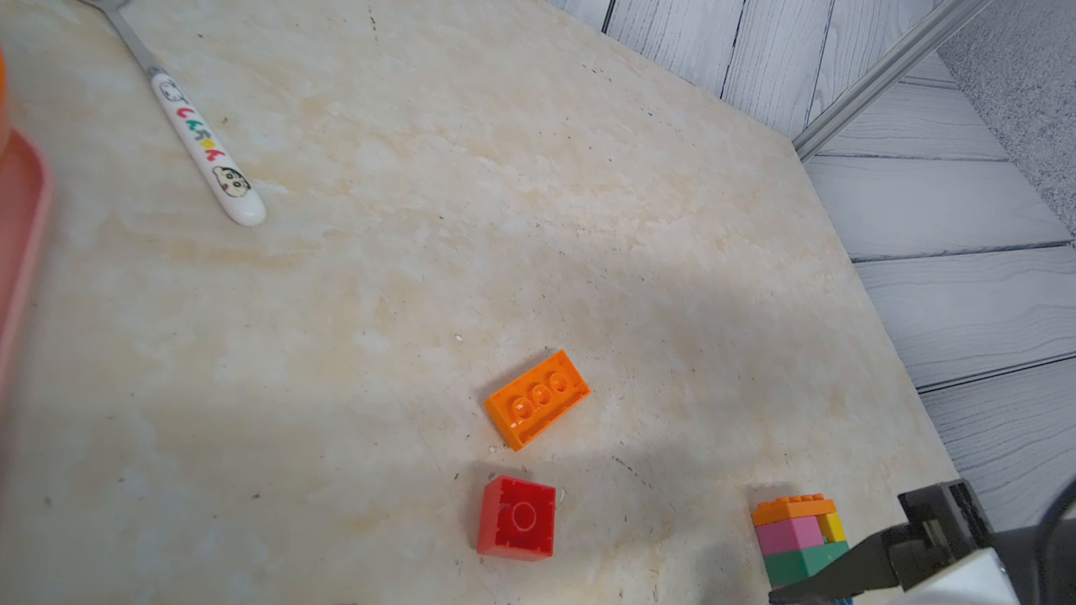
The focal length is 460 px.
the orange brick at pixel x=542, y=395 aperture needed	0.031 m.
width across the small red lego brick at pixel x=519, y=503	0.036 m.
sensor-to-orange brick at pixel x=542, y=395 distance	0.269 m.
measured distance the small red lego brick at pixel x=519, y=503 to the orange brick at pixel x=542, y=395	0.066 m.
